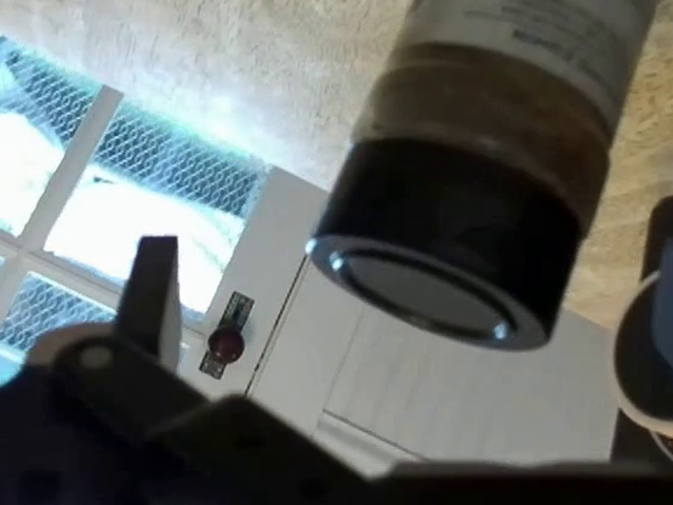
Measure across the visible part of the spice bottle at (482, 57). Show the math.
Real size ~ 4.1 cm
Endpoints: (402, 27), (623, 110)
Size in pixels = sqrt((623 - 402)**2 + (110 - 27)**2) = 236 px
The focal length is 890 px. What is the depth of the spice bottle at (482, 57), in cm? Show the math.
Distance = focal length * real size / size in pixels = 890 * 4.1 / 236 = 15.5 cm
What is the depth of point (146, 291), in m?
0.133
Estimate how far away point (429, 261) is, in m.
0.140
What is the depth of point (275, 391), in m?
1.744
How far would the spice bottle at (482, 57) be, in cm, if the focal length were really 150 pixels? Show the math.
Distance = focal length * real size / size in pixels = 150 * 4.1 / 236 = 2.6 cm
